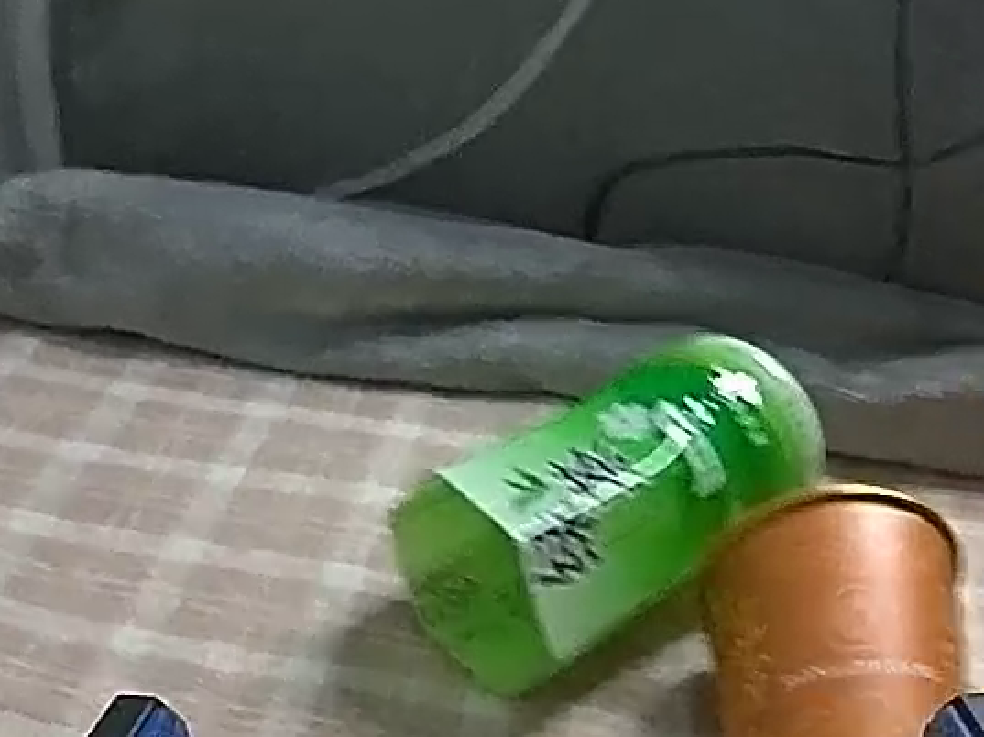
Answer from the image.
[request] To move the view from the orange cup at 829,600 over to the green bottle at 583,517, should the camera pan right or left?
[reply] left
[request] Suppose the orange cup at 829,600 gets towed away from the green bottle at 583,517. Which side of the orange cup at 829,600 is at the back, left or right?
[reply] left
